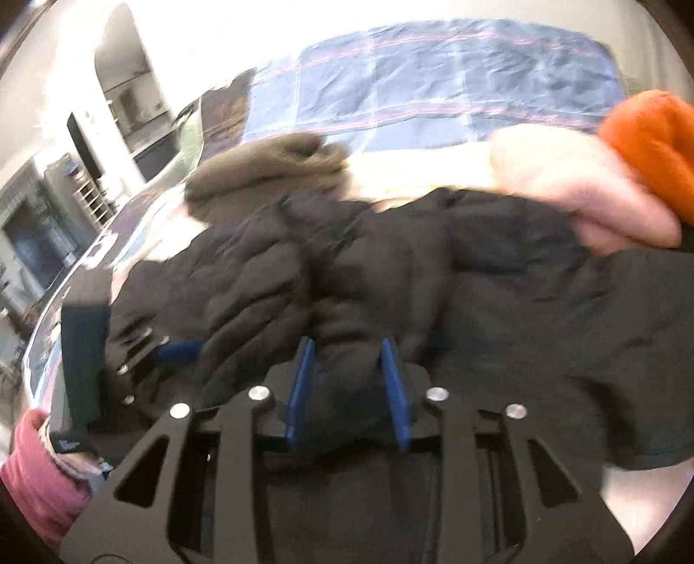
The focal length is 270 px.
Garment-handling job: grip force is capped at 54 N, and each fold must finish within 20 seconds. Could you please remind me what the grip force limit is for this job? 54 N
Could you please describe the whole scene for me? A rumpled black puffy jacket lies across a surface in front of a dark two-fingered gripper with blue inner strips. Behind it are soft bundles of fabric in brown, pale pink and orange, along with a blue checked cloth. A pink sleeve shows at the lower left, and the background on the left is blurry.
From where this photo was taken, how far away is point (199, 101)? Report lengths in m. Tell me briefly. Along the camera's viewing axis, point (199, 101) is 1.054 m out.
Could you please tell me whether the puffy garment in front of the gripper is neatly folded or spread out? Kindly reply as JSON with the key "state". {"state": "spread out"}
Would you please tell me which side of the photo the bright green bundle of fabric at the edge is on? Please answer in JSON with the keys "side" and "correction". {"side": "right", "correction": "The bright bundle of fabric at the edge is orange, not green."}
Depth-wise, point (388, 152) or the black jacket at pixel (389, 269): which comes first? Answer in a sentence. From the camera's viewpoint, the closer of point (388, 152) and the black jacket at pixel (389, 269) is the black jacket at pixel (389, 269).
